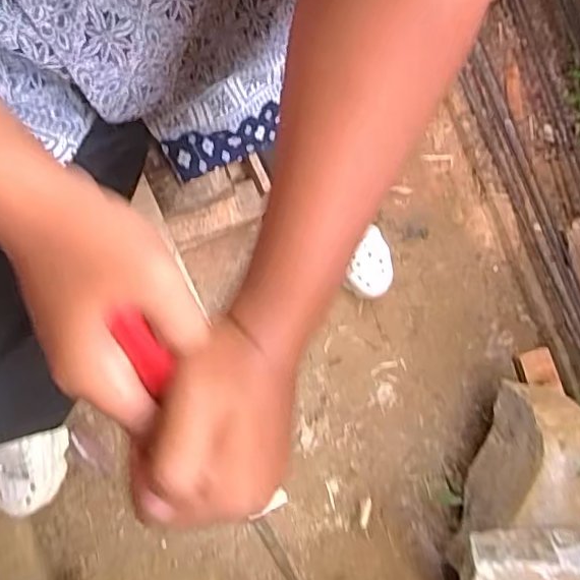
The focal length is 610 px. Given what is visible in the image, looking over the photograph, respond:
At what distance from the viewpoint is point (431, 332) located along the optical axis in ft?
4.16

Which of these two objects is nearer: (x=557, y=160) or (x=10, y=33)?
(x=10, y=33)

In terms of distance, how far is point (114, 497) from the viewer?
1167 millimetres

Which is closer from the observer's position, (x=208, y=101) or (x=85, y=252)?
(x=85, y=252)

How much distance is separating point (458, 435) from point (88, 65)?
109.0 centimetres

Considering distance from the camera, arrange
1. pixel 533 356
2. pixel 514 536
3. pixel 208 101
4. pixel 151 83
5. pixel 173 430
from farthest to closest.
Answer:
pixel 533 356 > pixel 514 536 > pixel 208 101 > pixel 151 83 > pixel 173 430

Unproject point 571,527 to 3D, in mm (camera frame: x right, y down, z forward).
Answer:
(488, 405, 1103)

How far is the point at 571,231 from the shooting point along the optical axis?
48.44 inches

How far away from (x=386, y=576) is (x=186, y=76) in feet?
3.48

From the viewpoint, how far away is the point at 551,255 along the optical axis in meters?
1.21

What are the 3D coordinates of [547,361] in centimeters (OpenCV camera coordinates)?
(52.7, 14.2, 126.0)

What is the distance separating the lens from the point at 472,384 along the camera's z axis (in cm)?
125.3

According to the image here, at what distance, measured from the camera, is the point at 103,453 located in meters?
1.15

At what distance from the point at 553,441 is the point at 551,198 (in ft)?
1.62

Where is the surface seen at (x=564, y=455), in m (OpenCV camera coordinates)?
(0.485, 0.287, 1.110)

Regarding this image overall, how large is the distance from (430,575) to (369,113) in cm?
111.5

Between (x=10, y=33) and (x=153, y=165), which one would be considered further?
(x=153, y=165)

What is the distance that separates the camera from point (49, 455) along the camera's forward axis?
2.919 ft

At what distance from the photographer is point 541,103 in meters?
1.27

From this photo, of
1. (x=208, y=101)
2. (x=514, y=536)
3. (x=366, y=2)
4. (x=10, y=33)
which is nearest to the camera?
(x=366, y=2)

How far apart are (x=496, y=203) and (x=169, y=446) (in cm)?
112.2

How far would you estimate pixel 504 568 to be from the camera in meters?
1.03

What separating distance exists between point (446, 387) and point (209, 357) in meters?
1.03
